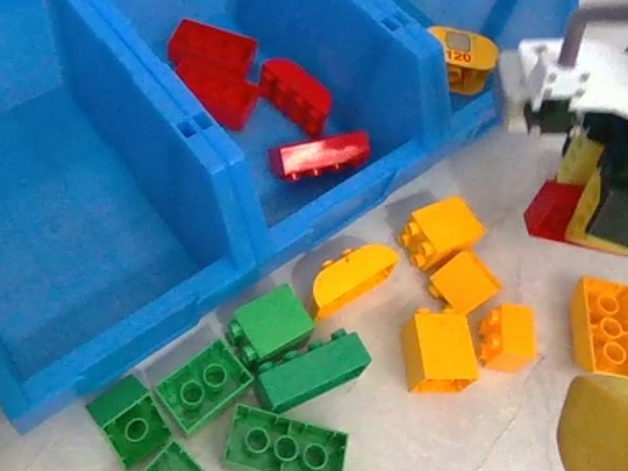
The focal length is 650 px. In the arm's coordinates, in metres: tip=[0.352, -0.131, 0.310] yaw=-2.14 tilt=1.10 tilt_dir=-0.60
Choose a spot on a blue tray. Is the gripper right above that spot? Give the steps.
Blue tray: at (77, 210)
Spot straight below the gripper: below the picture
Error right in the picture: about -0.086 m
Error up in the picture: about 0.214 m
Picture right, in the arm's axes = (cos(yaw), sin(yaw)) = (cos(-2.14), sin(-2.14)) = (-0.539, -0.842)
Picture up, in the arm's axes = (-sin(yaw), cos(yaw)) = (0.842, -0.539)
Move = error right * picture right + error up * picture up = -0.086 * (-0.539, -0.842) + 0.214 * (0.842, -0.539) = (0.227, -0.043) m
New position = tip + move = (0.352, -0.131) + (0.227, -0.043) = (0.579, -0.174) m
Distance to move = sqrt(0.227^2 + (-0.043)^2) = 0.231 m
Lined up (within 0.02 m)? 0.231 >= 0.02, so no
